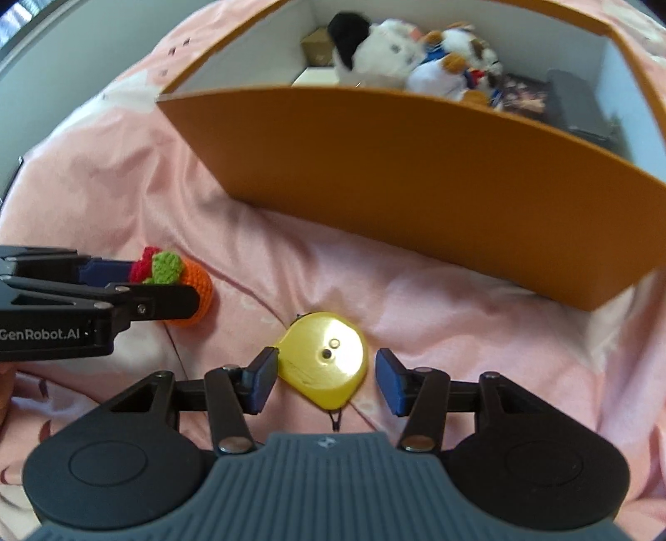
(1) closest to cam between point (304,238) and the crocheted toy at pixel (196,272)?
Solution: crocheted toy at pixel (196,272)
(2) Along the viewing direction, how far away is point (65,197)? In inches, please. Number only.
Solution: 7.0
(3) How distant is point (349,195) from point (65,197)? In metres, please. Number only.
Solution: 0.224
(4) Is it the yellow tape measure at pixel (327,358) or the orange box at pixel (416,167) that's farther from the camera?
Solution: yellow tape measure
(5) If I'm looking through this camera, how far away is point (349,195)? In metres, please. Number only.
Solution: 0.168
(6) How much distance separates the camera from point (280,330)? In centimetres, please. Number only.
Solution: 19.4
